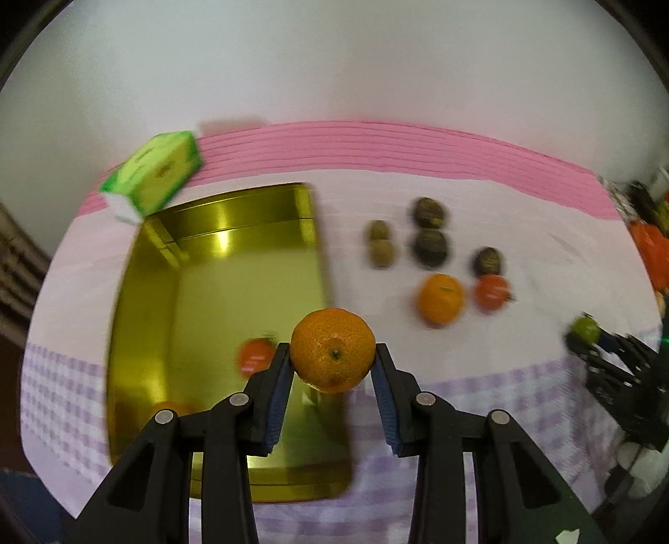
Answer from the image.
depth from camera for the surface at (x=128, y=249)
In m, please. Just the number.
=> 0.241
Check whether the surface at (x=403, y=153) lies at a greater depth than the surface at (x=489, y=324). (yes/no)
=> yes
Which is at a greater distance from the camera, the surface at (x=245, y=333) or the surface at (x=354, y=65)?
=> surface at (x=354, y=65)
